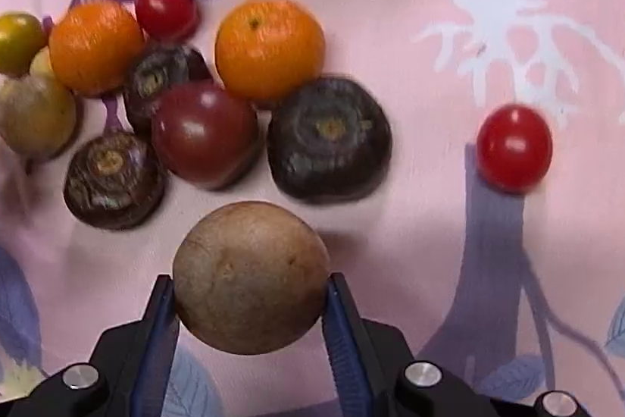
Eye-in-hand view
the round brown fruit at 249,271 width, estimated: 38 mm
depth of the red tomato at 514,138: 138 mm
